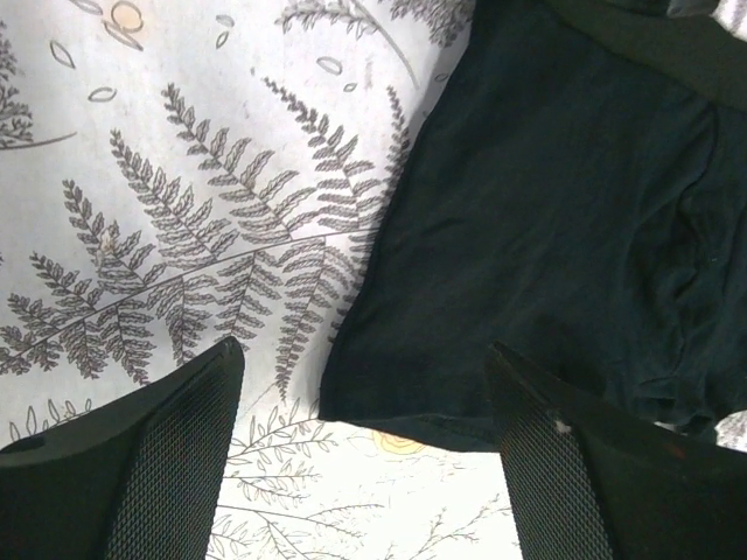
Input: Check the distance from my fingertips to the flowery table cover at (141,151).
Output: Around 8.4 centimeters, I'd say.
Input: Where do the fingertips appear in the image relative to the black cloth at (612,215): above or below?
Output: The fingertips appear below the black cloth at (612,215) in the image.
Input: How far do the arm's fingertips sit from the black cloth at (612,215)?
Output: It's 15.1 centimeters.
